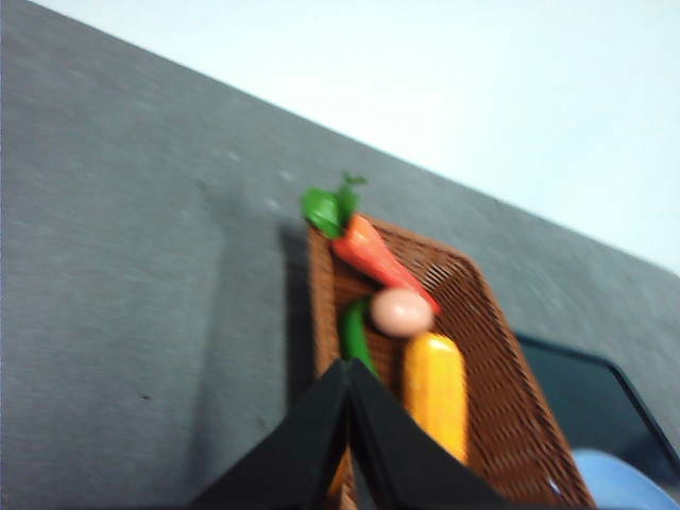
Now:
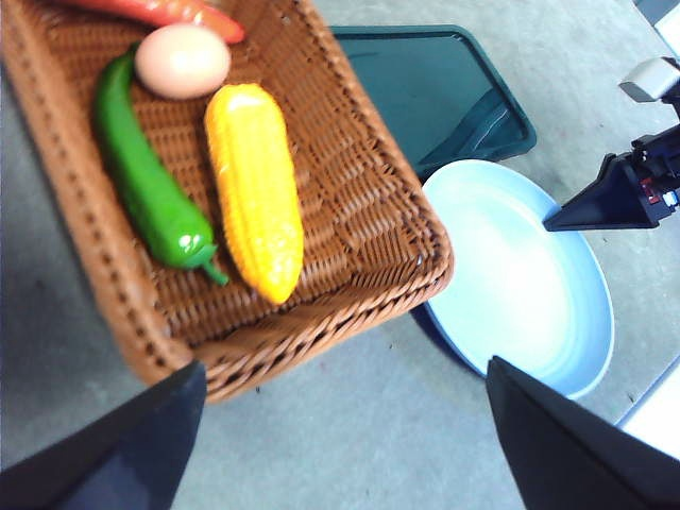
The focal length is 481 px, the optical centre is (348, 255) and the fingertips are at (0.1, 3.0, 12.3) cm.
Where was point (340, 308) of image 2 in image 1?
out of view
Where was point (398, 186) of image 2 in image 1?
[551, 450]
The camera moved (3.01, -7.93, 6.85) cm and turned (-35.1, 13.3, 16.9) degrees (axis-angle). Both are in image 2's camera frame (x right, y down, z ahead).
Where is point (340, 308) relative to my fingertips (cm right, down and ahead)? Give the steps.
Match in image 1: out of view, so can't triangulate
Depth ≈ 25.6 cm
Right of the camera = (x − centre x) × depth ÷ focal length = (340 − 348) × 25.6 ÷ 481 = -0.4 cm
Down from the camera = (y − centre y) × depth ÷ focal length = (308 − 255) × 25.6 ÷ 481 = 2.8 cm
Offset = (right, down, depth) − fingertips = (-0.4, 2.8, 25.6) − (0.1, 3.0, 12.3) = (-0.5, -0.2, 13.3) cm
Between the fingers? no
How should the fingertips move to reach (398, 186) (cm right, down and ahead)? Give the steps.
Match in image 1: (551, 450)
Lens distortion: small
With the camera's turn undone = (551, 450) rotated by (35.1, -13.3, -16.9) degrees = (426, 98)
Parallax in y = 98 − 186 = -88 px
Pixels from centre = 98 − 255 = -157 px
Depth = (focal length × move down − pixels from centre × move ahead) ÷ parallax = (481 × (-7.93) − (-157) × 6.85) ÷ (-88) = (-3814.33 − (-1075.45)) ÷ (-88) = -2738.88 ÷ (-88) = 31.1 cm
Right of the camera = (x − centre x) × depth ÷ focal length = (398 − 348) × 31.1 ÷ 481 = 3.2 cm
Down from the camera = (y − centre y) × depth ÷ focal length = (186 − 255) × 31.1 ÷ 481 = -4.5 cm
Offset = (right, down, depth) − fingertips = (3.2, -4.5, 31.1) − (0.1, 3.0, 12.3) = (3.1, -7.5, 18.8) cm
Between the fingers? no
